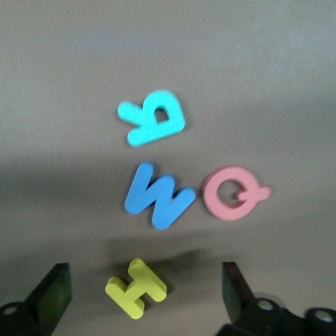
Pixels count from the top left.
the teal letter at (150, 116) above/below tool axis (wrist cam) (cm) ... up by 9.0
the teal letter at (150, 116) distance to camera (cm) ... 15.3
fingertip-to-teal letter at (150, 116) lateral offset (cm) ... right by 0.3
